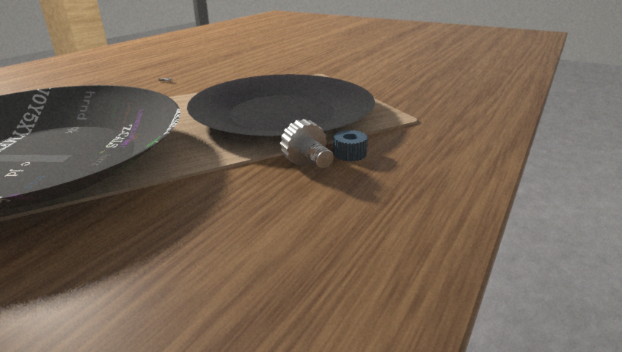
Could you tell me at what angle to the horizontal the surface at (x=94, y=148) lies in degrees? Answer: 0°
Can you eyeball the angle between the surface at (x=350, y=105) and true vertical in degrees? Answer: 72°
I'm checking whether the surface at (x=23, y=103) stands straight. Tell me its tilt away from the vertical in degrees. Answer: 54°
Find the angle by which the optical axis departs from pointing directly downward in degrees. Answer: 61°
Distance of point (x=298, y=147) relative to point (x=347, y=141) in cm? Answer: 4.5 centimetres
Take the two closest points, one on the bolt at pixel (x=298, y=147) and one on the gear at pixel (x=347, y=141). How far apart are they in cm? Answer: 1.0 centimetres
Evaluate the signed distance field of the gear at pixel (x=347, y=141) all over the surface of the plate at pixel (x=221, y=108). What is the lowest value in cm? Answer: 0.3 centimetres
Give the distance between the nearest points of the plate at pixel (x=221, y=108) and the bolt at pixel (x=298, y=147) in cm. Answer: 0.4 centimetres
